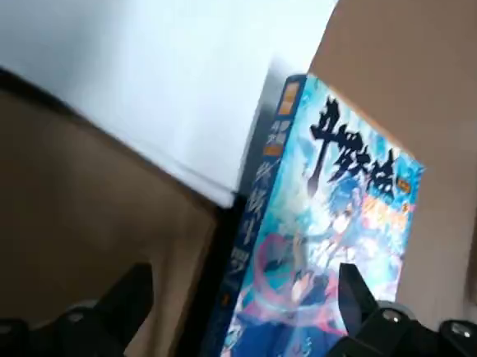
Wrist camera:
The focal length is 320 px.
the book at pixel x=331, y=201 lateral displacement: Right by 4.6 cm
gripper advance to level with the book at pixel x=331, y=201: 2.9 cm
